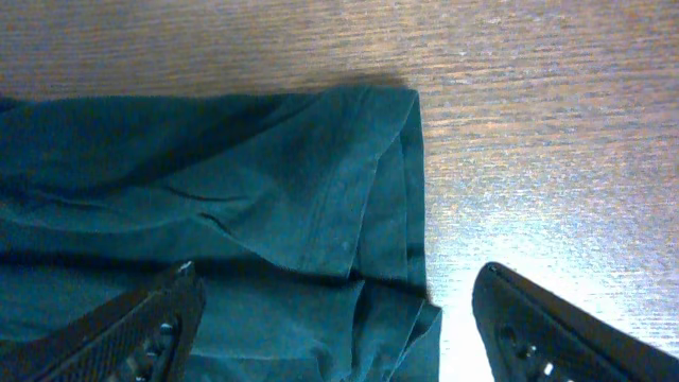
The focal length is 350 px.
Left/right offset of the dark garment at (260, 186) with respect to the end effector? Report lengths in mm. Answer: My estimate is 38 millimeters left.
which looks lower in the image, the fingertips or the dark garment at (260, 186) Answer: The fingertips are lower in the image.
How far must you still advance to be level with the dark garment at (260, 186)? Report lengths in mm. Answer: 83 millimeters.
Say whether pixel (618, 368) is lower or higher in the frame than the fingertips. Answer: In the frame, pixel (618, 368) appears lower than the fingertips.
